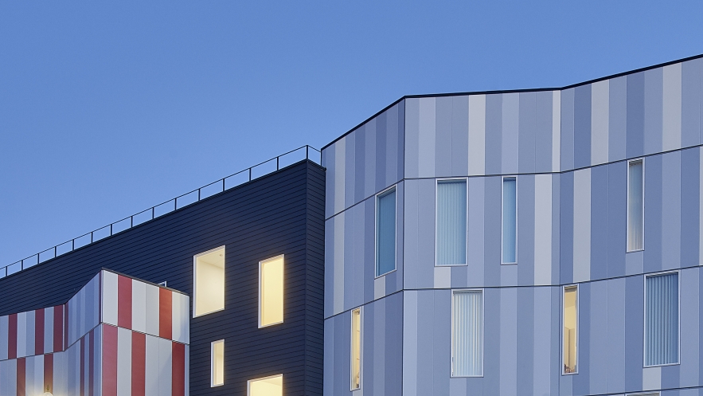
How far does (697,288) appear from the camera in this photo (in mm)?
30546

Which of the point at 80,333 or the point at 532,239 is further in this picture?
the point at 80,333

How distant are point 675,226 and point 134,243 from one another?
72.4ft

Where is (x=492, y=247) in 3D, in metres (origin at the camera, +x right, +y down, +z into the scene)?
(3.87, 1.35, 33.66)

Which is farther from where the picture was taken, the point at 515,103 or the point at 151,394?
the point at 151,394

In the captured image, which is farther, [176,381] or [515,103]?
[176,381]

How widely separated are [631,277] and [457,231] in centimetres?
521

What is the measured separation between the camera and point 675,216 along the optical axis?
1227 inches

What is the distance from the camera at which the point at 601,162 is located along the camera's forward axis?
107 ft

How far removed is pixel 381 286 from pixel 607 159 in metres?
7.42

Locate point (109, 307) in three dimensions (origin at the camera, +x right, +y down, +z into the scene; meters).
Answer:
(-7.74, 3.52, 40.02)

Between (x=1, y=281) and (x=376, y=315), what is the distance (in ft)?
79.4

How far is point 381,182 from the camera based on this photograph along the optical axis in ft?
118

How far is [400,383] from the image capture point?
3366 cm

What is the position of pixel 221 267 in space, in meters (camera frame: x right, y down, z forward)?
(-4.45, 2.40, 42.80)

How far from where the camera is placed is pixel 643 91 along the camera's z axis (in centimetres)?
3227

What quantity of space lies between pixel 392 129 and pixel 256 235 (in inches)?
274

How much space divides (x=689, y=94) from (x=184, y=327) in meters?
19.5

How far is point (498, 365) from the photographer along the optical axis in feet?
108

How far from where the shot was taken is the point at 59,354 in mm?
44394

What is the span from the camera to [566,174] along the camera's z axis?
1310 inches
